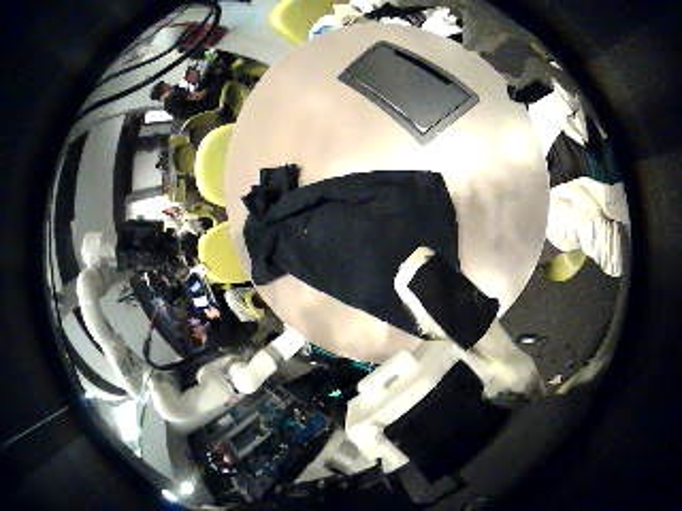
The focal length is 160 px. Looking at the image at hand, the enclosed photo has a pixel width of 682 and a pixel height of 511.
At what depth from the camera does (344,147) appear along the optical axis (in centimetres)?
26.6

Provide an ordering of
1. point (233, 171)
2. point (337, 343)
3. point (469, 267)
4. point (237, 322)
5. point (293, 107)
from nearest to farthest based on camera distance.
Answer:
point (469, 267) → point (293, 107) → point (337, 343) → point (233, 171) → point (237, 322)

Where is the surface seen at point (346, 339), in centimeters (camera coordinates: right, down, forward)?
(2.7, 23.3, 39.1)

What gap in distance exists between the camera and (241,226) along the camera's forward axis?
54.3cm

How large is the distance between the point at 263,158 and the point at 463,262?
52.5 centimetres

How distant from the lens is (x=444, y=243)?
0.686 feet

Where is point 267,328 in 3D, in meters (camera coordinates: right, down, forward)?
(-0.694, 0.788, 1.461)

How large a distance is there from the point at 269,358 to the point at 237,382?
14.3 cm

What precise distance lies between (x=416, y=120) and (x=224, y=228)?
116.1 cm

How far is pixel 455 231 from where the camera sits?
0.643ft

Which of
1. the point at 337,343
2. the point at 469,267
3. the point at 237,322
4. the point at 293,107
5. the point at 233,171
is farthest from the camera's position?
the point at 237,322

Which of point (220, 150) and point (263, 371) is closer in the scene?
point (263, 371)

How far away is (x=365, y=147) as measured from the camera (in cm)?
24.6

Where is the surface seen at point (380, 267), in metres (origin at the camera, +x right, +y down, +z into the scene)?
(0.079, 0.028, 0.281)

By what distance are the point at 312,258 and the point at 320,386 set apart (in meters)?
0.511

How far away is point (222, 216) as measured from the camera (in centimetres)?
234.3

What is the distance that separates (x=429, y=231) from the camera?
0.720 feet

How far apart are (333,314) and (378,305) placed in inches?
5.40

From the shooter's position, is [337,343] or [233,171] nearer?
[337,343]

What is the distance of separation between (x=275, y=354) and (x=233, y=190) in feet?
2.069

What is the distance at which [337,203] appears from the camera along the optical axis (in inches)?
11.61

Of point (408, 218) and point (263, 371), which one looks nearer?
point (408, 218)

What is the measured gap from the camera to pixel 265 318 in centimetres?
150.9
